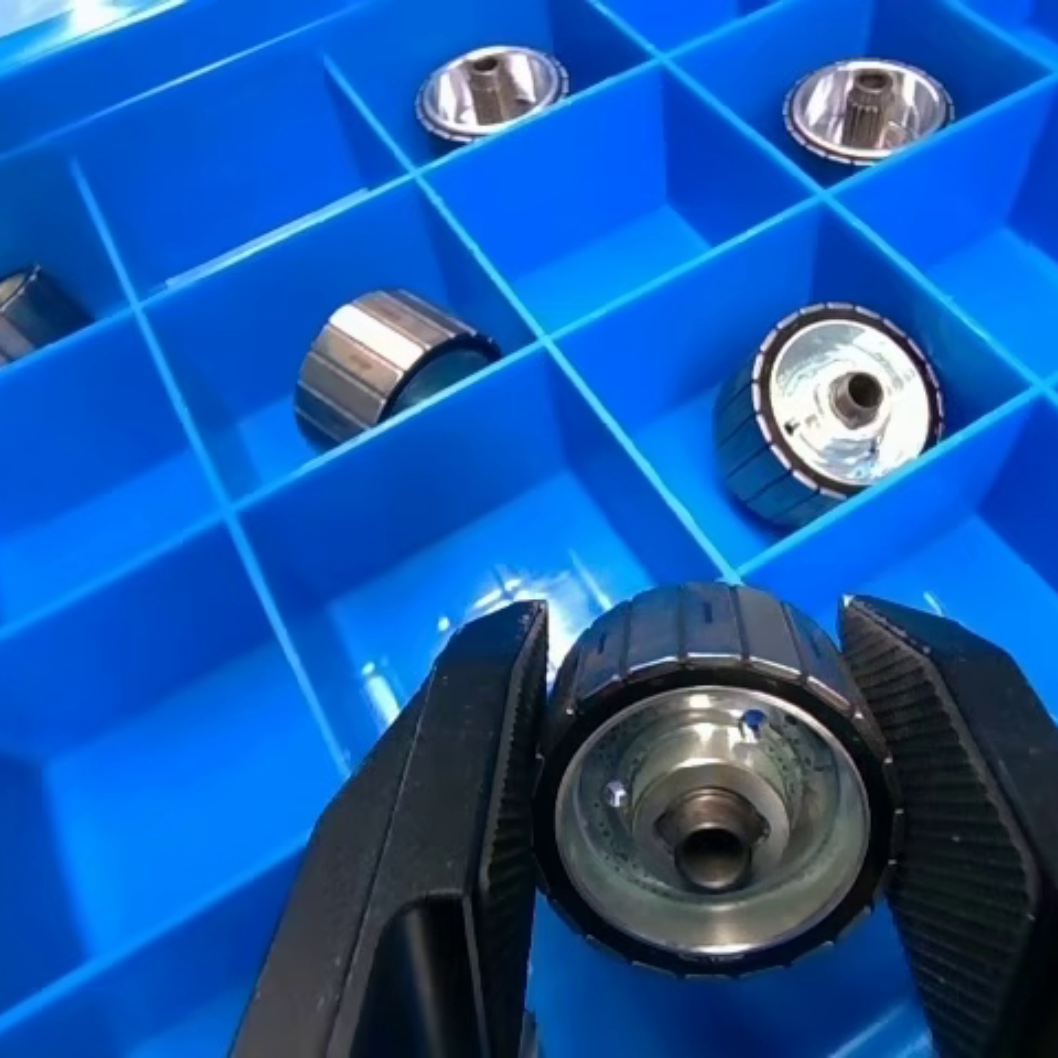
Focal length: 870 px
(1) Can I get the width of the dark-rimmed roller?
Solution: 3.2 cm.
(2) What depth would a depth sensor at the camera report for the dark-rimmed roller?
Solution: 7.5 cm.
